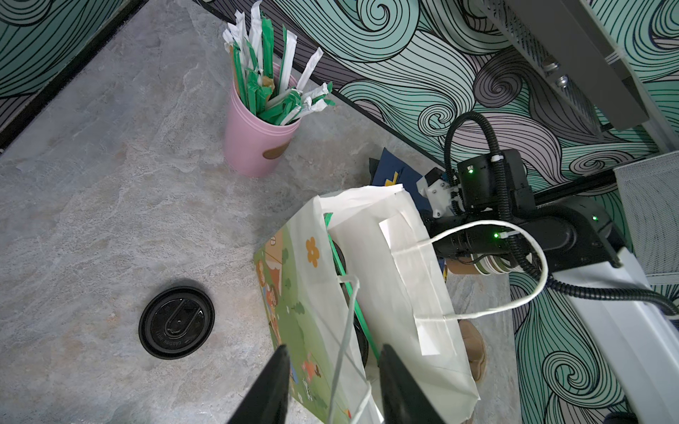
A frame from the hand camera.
If a right-to-left scan line sweeps across the photo, does it pass the gripper before or after the black lid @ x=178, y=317?

before

Would taping a card over the right half of the image leave the black lid mostly uncovered?

yes

